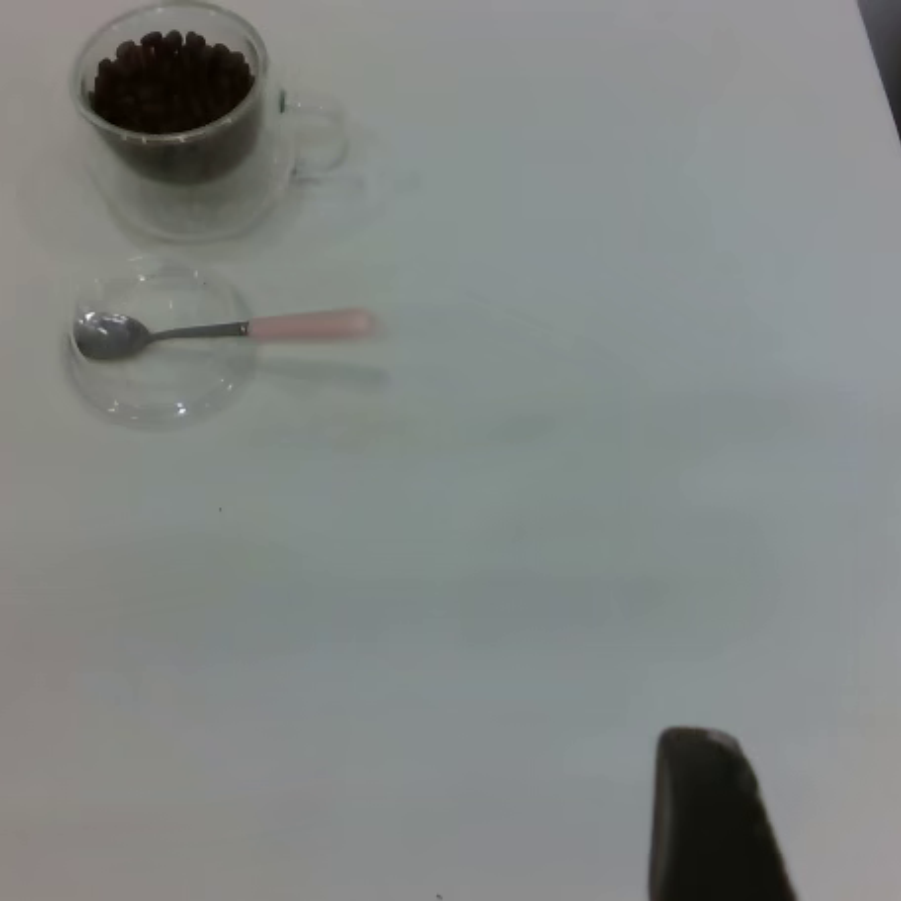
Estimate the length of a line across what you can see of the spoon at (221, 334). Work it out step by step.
Real span ≈ 13.6 cm
Edges: (74, 336), (370, 333)
Span in the image = sqrt((370 - 74)^2 + (336 - 333)^2) = 296 px
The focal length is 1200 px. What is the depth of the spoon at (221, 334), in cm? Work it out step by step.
Distance from the camera = focal length * real span / span in the image = 1200 * 13.6 / 296 = 55.1 cm
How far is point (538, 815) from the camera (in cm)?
45.7
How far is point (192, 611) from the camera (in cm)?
49.5
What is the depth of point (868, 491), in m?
0.52
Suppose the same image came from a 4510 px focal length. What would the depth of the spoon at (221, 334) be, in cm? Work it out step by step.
Distance from the camera = focal length * real span / span in the image = 4510 * 13.6 / 296 = 207.2 cm
